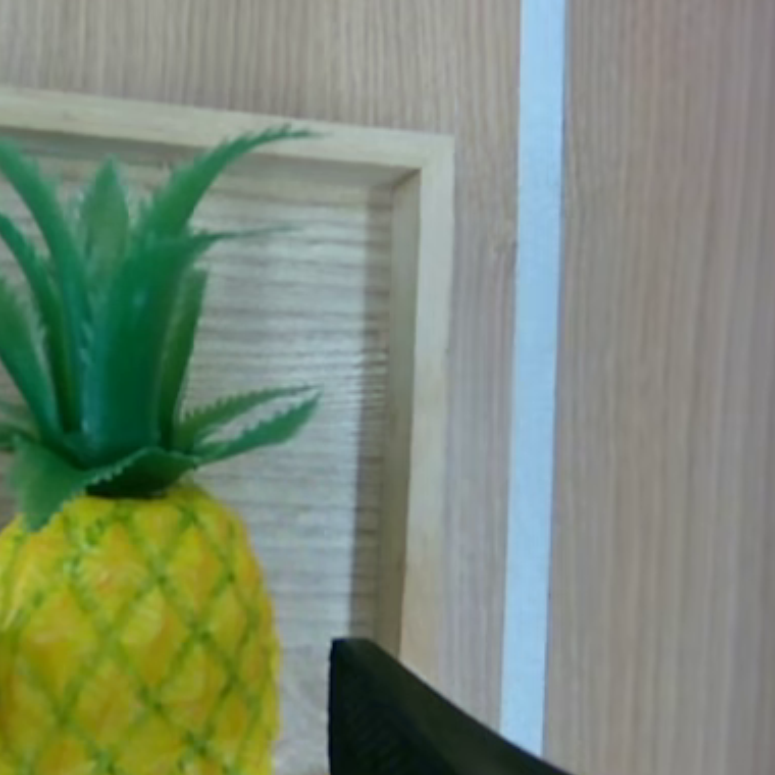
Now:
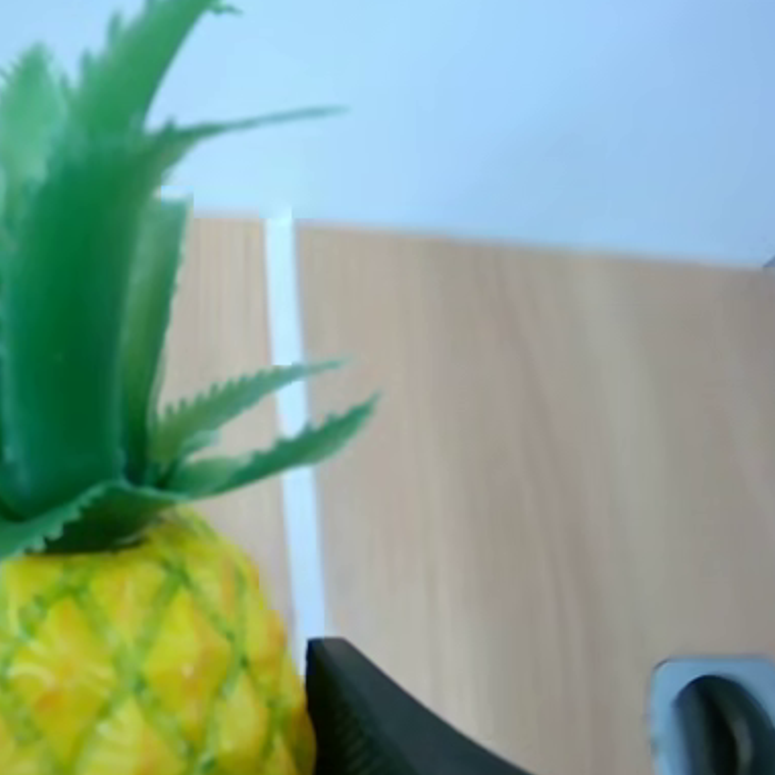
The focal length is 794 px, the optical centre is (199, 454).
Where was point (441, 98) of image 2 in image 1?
out of view
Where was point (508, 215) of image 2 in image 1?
out of view
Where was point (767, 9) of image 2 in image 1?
out of view
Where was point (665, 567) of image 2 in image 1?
out of view
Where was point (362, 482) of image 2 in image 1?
[637, 58]
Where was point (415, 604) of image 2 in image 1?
[688, 249]
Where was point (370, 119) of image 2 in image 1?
out of view
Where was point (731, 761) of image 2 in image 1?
out of view
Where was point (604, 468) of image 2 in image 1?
out of view
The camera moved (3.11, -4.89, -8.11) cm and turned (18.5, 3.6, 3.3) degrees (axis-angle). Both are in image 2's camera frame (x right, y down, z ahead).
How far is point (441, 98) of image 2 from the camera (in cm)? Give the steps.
In image 1: out of view, so can't triangulate
Estimated depth ≈ 27.8 cm
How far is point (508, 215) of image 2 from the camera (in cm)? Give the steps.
In image 1: out of view, so can't triangulate
Estimated depth ≈ 34.8 cm
